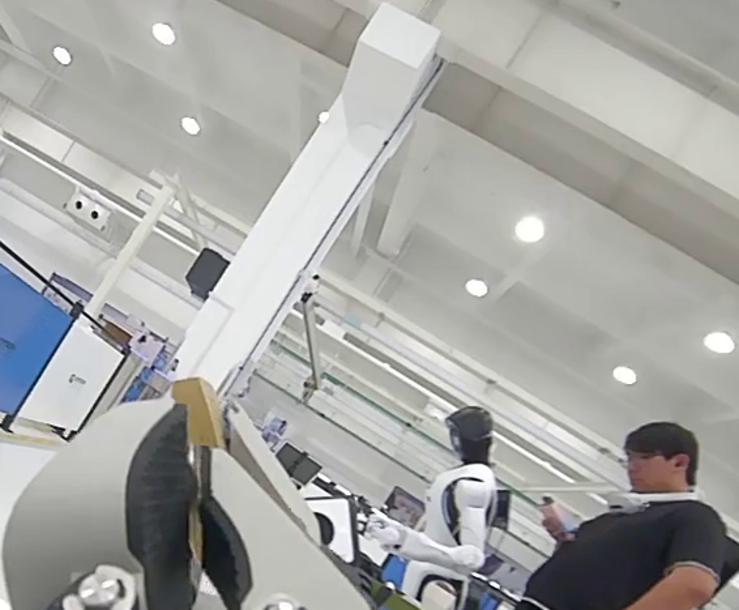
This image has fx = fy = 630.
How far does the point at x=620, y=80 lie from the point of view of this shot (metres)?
4.143 metres
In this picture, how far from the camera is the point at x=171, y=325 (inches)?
240.7 inches
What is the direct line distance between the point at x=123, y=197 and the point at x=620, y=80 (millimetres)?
4403 millimetres
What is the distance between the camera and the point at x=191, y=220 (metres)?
6.392 metres
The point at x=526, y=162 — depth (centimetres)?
490.5 centimetres
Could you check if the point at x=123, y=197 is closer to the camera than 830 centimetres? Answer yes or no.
yes
